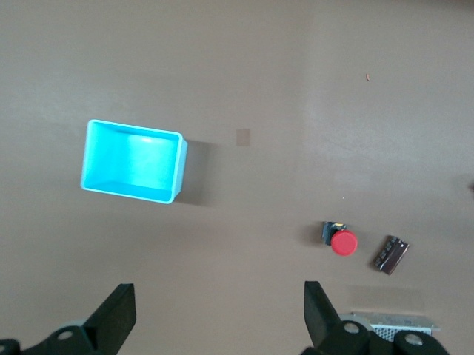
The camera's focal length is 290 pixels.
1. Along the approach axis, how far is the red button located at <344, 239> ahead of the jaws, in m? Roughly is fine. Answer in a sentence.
Depth-wise, along the approach, the red button located at <344, 239> lies in front of the fingers by 0.25 m.
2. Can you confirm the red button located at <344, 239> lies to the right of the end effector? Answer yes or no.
yes
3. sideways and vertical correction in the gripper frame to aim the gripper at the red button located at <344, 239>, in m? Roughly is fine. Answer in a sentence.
To center the red button located at <344, 239> on the tool axis, the gripper moves 0.16 m right and 0.05 m down.
